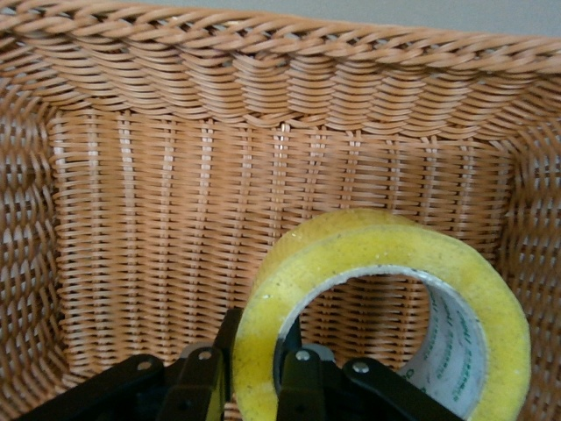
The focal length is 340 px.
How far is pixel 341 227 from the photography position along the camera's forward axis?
4.91 inches

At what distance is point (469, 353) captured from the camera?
13.2cm

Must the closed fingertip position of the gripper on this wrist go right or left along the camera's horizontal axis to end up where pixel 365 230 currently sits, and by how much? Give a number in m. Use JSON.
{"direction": "right", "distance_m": 0.038}

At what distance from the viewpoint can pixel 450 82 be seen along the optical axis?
0.506 feet

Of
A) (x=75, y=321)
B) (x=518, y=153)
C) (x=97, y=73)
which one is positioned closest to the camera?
(x=97, y=73)

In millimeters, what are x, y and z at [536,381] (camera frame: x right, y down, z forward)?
(141, 93, 188)

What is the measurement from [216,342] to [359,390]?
5.7 centimetres

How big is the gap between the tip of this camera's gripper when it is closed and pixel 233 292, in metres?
0.057

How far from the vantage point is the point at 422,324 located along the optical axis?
215 millimetres

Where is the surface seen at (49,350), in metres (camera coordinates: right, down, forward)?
(-0.151, 0.088, 0.217)

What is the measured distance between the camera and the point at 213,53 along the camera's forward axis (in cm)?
14.7

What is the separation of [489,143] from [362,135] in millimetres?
75

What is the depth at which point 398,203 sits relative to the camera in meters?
0.204

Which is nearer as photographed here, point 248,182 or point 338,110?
point 338,110

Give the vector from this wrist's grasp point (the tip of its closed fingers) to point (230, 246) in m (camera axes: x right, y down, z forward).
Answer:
(-0.022, -0.042, 0.046)

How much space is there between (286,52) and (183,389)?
0.130 metres

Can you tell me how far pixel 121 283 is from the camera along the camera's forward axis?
8.49 inches

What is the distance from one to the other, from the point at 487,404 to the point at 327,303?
102 mm

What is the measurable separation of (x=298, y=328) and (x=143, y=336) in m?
0.130

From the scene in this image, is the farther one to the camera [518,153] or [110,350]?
[110,350]

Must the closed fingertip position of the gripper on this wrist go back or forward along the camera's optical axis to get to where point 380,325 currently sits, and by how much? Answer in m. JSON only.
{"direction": "forward", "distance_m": 0.051}

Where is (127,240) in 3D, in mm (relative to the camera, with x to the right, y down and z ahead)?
(-97, 17, 211)

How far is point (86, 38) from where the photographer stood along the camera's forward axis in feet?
0.478

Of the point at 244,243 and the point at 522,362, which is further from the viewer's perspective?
the point at 244,243

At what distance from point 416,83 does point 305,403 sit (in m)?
0.141

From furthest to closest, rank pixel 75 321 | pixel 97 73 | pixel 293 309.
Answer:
pixel 75 321 → pixel 97 73 → pixel 293 309

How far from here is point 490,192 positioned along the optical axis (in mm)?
202
